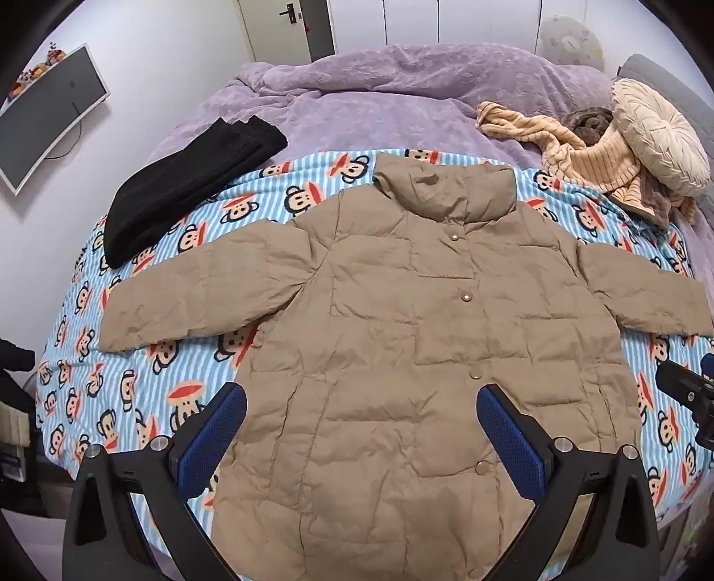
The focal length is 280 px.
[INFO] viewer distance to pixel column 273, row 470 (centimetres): 24.3
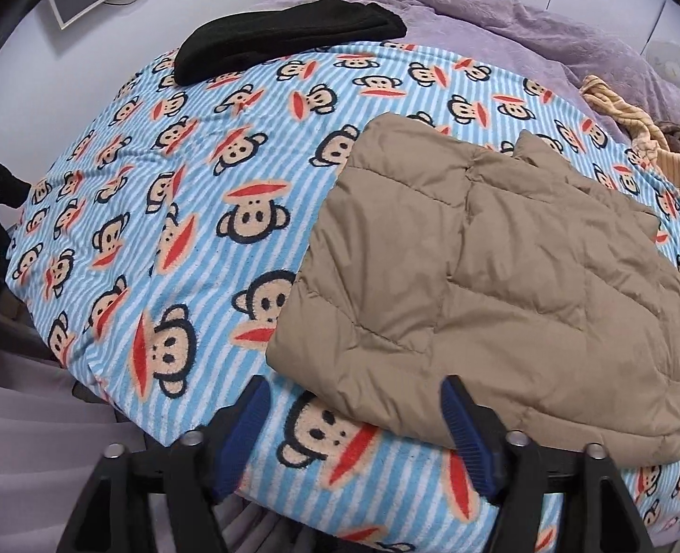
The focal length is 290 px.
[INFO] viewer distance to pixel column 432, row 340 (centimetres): 19.4
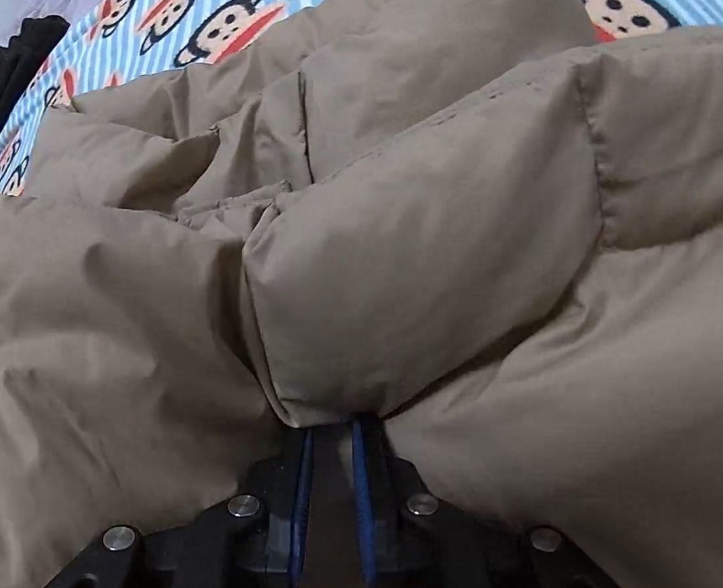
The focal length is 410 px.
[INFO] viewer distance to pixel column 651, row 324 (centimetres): 7.7
